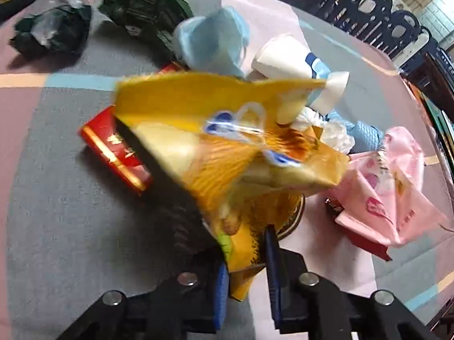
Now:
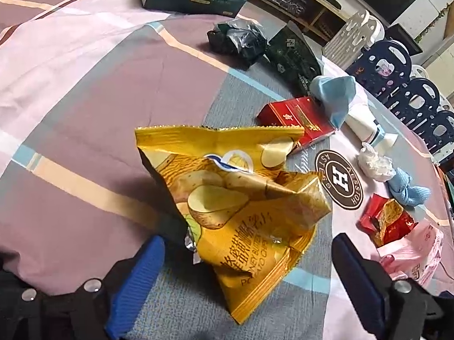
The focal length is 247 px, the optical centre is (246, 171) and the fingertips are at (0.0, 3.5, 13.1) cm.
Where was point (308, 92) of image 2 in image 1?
[174, 54]
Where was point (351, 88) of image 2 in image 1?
[227, 33]
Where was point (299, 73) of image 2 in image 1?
[158, 28]
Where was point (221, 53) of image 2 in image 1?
[38, 58]
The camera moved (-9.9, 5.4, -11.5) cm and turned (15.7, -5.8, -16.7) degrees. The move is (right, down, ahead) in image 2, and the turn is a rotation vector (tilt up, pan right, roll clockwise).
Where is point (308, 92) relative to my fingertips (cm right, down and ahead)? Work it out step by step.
In image 1: (174, 54)
Lens distortion: too large to triangulate
Depth ≈ 31.1 cm
Right of the camera ≈ 8.4 cm
Down from the camera ≈ -10.6 cm
Offset = (right, down, depth) − fingertips = (8.4, -10.6, 31.1) − (0.0, 3.5, 13.1) = (8.4, -14.1, 18.0) cm
Would the fingertips close on that exact spot? no
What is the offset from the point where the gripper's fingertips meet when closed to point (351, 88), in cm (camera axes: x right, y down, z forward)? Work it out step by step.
In image 1: (227, 33)
Lens distortion: too large to triangulate
Depth ≈ 25.6 cm
Right of the camera ≈ 12.2 cm
Down from the camera ≈ -9.6 cm
Offset = (right, down, depth) − fingertips = (12.2, -9.6, 25.6) − (0.0, 3.5, 13.1) = (12.2, -13.1, 12.5) cm
Would the fingertips close on that exact spot? no
